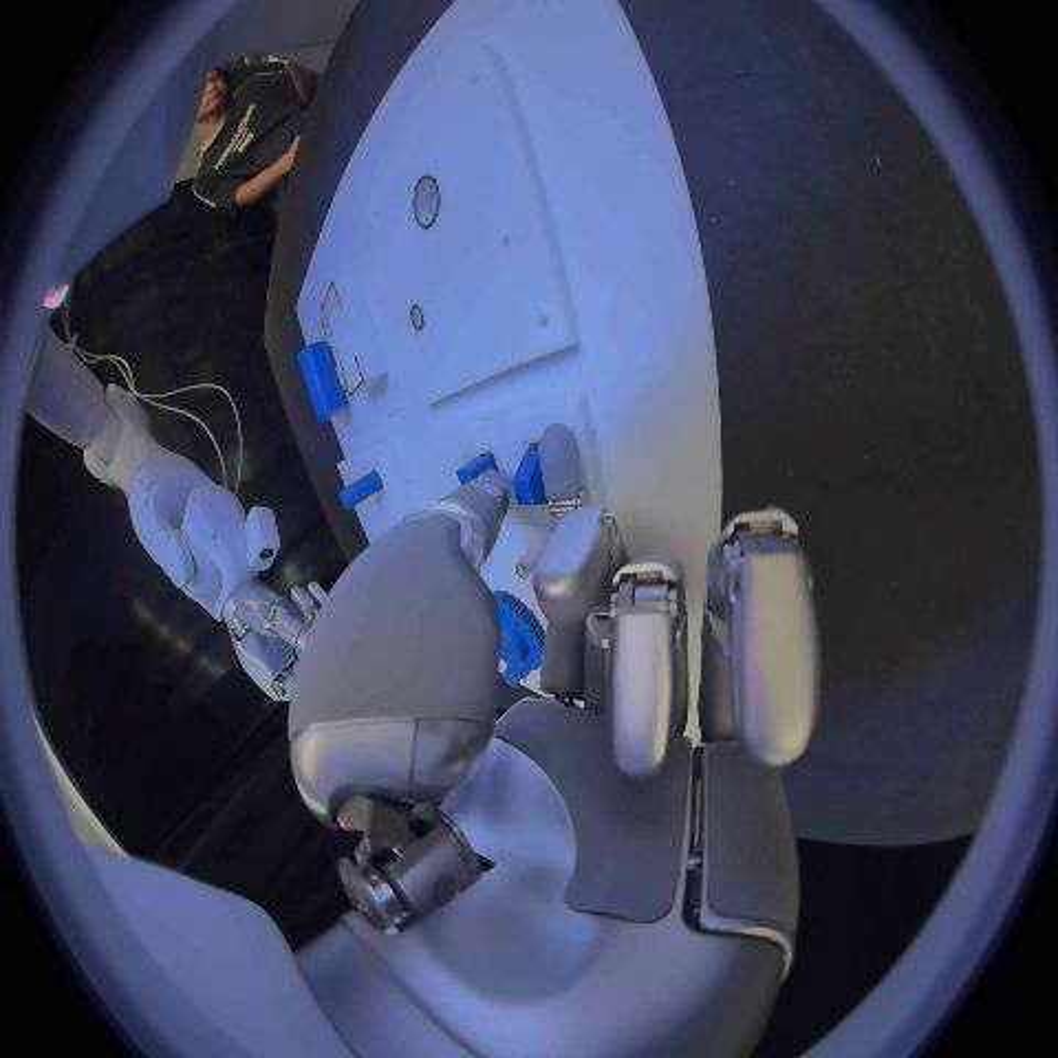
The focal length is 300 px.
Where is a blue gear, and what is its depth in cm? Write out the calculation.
Location: (519, 629)
Endpoints: (517, 598), (525, 675)
Size in the image = √((525 − 517)² + (675 − 598)²) = 77 px
Real size ≈ 5.4 cm
Distance from the camera = focal length × real size ÷ size in the image = 300 × 5.4 ÷ 77 = 21.0 cm
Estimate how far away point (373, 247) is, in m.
0.141
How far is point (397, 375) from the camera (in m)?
0.184
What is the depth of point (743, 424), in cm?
8.7
